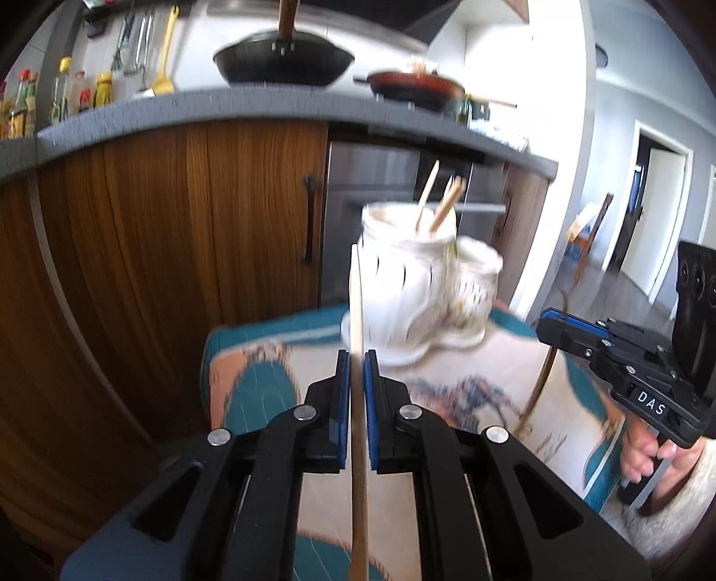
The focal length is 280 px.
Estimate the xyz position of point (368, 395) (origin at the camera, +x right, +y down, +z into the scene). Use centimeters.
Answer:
(0.5, 3.5, 9.0)

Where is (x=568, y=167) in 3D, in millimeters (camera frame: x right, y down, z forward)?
(882, -517, 789)

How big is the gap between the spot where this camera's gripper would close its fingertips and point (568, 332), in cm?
13.2

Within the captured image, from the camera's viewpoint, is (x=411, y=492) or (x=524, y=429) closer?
(x=411, y=492)

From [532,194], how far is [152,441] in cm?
143.5

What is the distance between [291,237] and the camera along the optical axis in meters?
0.440

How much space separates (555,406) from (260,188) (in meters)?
0.488

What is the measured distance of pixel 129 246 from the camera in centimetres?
29.3

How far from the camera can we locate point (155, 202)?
0.288m

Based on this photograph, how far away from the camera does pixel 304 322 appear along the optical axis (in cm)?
32.9

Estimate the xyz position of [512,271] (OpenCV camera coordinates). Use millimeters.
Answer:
(677, -91, 1044)

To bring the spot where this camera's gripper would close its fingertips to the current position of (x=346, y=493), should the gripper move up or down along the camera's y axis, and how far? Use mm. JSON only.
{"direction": "down", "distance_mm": 116}

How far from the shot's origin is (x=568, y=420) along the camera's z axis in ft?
0.716

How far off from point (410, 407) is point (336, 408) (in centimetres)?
2.3

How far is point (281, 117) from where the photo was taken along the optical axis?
1.067 ft

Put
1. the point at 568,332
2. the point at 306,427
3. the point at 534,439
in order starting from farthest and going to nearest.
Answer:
1. the point at 534,439
2. the point at 568,332
3. the point at 306,427

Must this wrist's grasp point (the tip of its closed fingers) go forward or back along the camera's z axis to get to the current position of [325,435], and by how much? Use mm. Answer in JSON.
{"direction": "back", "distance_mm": 57}

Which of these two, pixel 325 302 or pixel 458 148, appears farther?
pixel 458 148

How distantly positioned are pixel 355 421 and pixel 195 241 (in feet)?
1.187

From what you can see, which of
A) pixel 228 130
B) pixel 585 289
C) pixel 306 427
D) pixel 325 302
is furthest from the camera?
pixel 585 289

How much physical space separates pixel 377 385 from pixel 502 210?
0.758 metres

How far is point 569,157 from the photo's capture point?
30.14 inches

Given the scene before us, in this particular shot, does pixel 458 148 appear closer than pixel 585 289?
Yes

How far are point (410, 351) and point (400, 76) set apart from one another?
29.97 inches

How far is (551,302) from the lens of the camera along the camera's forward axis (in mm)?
1527

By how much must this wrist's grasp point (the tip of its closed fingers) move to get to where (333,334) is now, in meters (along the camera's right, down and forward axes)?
(-0.025, 0.013, 0.189)

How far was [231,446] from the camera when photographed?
6.1cm
